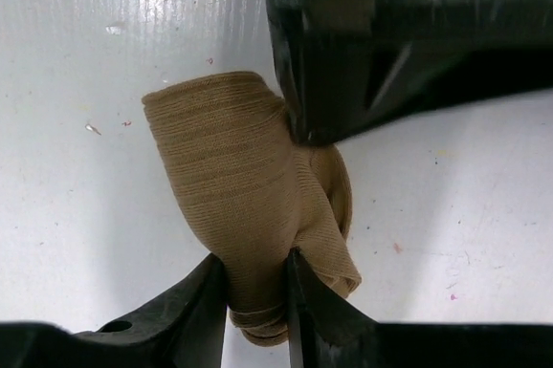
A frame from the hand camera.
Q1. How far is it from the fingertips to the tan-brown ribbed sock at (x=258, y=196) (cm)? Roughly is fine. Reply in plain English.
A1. The tan-brown ribbed sock at (x=258, y=196) lies roughly 4 centimetres from the fingertips.

